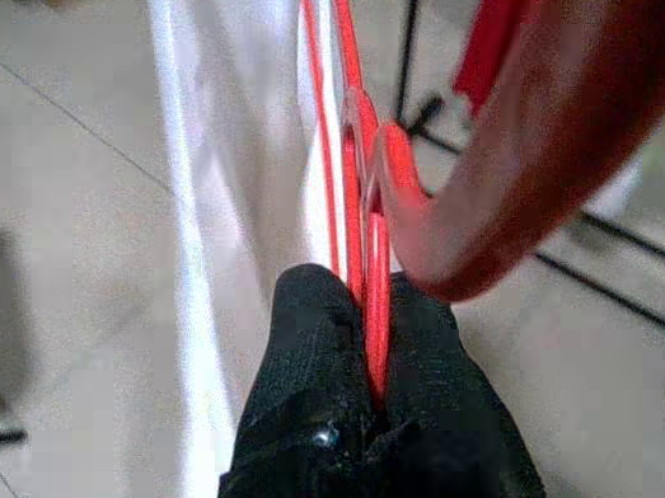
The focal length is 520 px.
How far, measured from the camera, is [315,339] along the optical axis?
0.069 metres

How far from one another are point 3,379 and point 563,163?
1040 mm

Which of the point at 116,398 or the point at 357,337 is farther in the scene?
the point at 116,398

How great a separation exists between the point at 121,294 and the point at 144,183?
26.2 cm

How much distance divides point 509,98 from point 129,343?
3.022ft

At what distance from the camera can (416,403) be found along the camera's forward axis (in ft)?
0.204

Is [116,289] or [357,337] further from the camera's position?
[116,289]

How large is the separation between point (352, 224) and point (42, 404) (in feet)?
3.040

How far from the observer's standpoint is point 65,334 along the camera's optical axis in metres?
0.903

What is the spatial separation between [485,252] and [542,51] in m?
0.026

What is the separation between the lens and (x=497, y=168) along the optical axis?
6.7cm

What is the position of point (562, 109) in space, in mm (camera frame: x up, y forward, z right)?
(17, 62, 28)

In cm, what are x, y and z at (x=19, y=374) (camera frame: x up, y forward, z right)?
(-21.9, 87.7, -54.7)

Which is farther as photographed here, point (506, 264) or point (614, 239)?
point (614, 239)

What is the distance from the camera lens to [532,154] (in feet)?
0.210

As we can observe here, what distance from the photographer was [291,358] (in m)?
0.067

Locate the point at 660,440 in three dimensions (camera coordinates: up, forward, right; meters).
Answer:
(-0.297, 0.811, 0.509)

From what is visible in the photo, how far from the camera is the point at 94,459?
2.609 feet

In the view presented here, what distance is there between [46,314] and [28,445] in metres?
0.231

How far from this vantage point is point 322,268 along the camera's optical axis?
9.0cm

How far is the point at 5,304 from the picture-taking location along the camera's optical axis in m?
0.946
